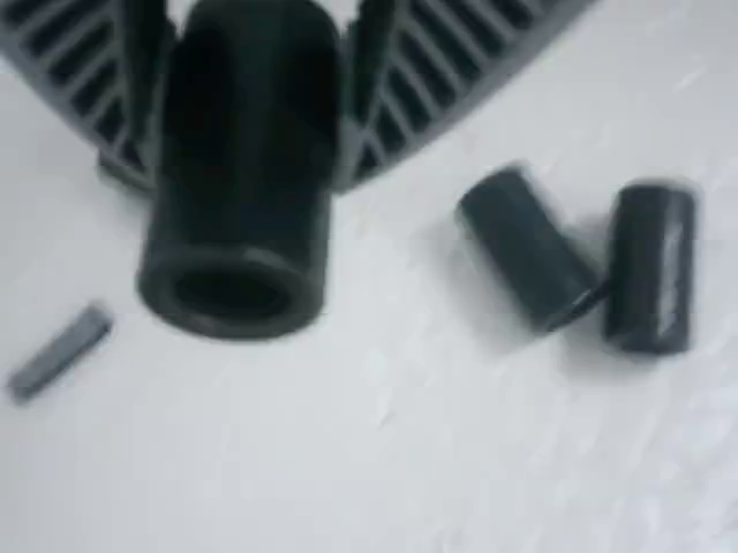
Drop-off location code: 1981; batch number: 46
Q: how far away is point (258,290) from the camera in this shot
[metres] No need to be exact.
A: 0.07 m.
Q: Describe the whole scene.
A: A gripper with ribbed fingers is at the top of the view, with a dark cylinder between them. Below it is a white surface with two more dark cylinders close together on the right and a small grey bar on the left. The picture is rather blurry.
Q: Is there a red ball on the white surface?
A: No, there is no red ball in view.
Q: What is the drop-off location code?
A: The drop-off location code is 1981.
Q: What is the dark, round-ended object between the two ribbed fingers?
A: A black hollow tube
